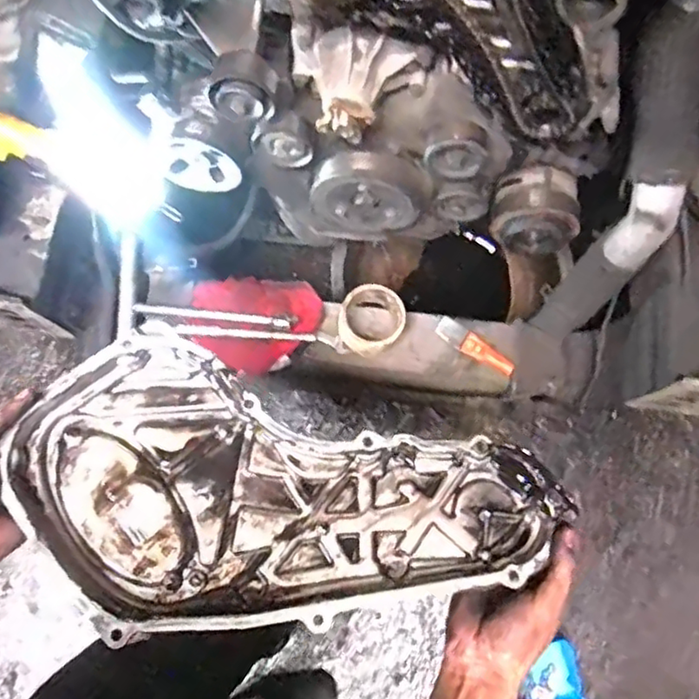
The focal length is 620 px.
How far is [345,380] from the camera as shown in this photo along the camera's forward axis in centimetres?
91.0

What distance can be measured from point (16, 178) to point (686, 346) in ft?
3.01

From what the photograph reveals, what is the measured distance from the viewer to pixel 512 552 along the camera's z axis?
1.675 feet

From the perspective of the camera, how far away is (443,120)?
73.3cm

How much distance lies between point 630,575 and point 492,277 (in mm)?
745

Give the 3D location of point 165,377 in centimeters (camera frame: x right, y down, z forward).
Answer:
(-16.5, 2.5, 54.7)

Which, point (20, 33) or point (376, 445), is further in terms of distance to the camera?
point (20, 33)

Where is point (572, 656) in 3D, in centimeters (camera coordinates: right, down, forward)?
(46.2, 63.5, 126.6)

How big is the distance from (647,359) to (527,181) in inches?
12.18

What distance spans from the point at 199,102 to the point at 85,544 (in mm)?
588

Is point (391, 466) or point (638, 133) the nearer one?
point (391, 466)

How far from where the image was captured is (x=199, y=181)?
0.89 m

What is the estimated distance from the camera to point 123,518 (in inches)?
19.85

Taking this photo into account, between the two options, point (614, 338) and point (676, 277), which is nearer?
point (676, 277)

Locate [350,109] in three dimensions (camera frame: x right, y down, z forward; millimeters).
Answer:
(1, -264, 685)

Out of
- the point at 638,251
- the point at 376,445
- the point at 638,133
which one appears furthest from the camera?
the point at 638,251

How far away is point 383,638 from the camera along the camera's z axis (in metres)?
1.32

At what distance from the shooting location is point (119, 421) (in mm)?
534

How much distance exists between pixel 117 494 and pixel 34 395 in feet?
0.35

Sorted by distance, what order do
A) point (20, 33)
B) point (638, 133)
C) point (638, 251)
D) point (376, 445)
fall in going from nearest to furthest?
point (376, 445) → point (638, 133) → point (638, 251) → point (20, 33)

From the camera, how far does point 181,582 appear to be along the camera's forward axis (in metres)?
0.49

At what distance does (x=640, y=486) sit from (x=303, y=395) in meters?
0.90

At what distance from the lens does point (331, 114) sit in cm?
68.7
